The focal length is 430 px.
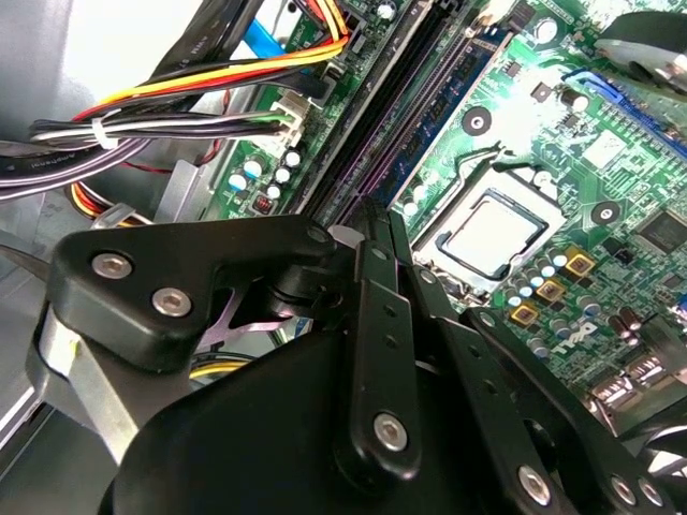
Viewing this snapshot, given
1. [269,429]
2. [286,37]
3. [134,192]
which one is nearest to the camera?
[269,429]

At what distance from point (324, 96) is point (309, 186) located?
1.55 inches

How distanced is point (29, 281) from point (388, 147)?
145 millimetres

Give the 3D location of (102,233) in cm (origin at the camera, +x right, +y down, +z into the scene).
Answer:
(-4.6, -0.4, 8.2)

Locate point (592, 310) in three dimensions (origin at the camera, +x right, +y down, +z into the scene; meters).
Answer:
(0.126, 0.029, 0.213)

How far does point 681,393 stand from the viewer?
202 millimetres

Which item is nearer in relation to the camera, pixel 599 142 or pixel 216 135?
pixel 216 135

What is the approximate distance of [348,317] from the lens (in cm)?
9.7

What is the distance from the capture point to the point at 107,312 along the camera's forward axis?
2.75 inches

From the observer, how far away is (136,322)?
0.069 metres

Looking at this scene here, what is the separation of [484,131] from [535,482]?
141 millimetres

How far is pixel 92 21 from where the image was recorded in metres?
0.180

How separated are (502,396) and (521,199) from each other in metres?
0.120

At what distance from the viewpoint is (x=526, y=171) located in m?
0.180

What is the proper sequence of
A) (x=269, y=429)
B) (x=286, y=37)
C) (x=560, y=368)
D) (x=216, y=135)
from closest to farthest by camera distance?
(x=269, y=429)
(x=216, y=135)
(x=286, y=37)
(x=560, y=368)

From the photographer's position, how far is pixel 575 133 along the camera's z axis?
17.3cm

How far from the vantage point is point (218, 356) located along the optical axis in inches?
8.37

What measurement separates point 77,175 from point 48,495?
154 mm

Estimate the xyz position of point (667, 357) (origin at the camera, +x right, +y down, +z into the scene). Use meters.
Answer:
(0.160, 0.051, 0.207)

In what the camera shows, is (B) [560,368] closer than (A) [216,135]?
No

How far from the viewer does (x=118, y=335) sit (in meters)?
0.071

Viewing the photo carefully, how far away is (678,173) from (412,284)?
0.461 ft
